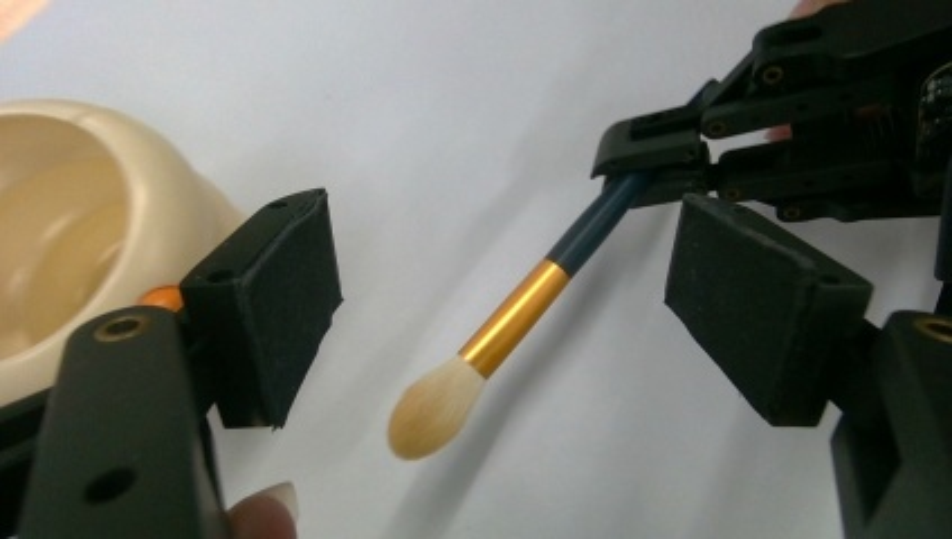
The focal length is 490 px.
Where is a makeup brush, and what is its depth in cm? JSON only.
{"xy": [434, 405], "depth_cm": 15.4}
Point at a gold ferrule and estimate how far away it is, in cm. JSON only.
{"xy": [488, 349], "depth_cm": 16.1}
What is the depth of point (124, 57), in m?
0.276
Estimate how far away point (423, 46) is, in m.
0.285
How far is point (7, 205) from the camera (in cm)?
17.5
